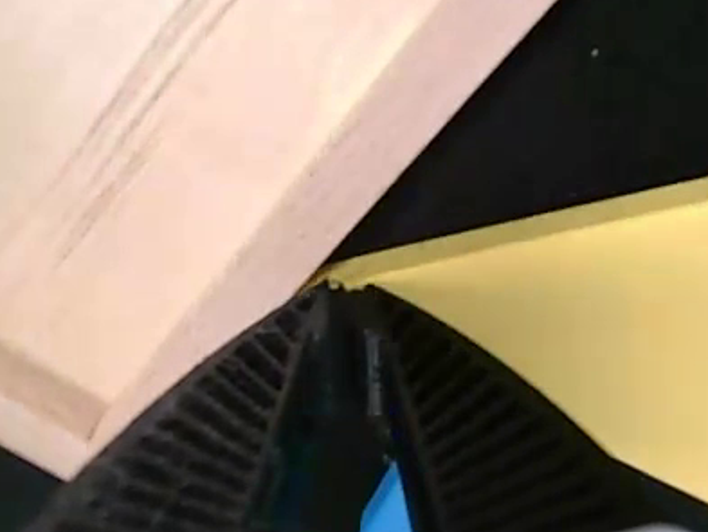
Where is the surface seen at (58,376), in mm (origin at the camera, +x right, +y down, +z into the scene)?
(-49, 18, 144)

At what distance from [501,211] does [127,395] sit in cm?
7.0

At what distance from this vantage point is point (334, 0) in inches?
4.23

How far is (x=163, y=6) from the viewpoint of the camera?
11.0 centimetres

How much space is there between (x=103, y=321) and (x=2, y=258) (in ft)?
0.06

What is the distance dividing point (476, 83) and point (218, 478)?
60 mm

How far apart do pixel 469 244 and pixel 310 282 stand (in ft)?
0.09

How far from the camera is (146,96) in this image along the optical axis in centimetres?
11.7

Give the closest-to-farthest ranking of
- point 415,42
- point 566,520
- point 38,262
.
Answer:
point 566,520 < point 415,42 < point 38,262

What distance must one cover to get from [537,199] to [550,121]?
0.042ft

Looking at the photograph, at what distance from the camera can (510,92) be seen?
0.11 m

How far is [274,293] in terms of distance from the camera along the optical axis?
130 millimetres

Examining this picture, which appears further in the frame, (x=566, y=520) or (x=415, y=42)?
(x=415, y=42)

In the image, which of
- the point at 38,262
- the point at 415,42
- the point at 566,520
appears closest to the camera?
the point at 566,520

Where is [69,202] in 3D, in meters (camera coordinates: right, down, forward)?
(-0.043, -0.010, 0.127)

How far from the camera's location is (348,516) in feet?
0.52

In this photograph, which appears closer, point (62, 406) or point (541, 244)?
point (541, 244)

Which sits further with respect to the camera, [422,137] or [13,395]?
[13,395]

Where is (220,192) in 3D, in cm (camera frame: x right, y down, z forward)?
(-2.0, -1.1, 12.4)

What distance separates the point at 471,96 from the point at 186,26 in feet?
0.13

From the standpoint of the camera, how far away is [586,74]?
11.2 cm

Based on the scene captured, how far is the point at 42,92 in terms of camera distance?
118 millimetres

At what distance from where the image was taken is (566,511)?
86 millimetres
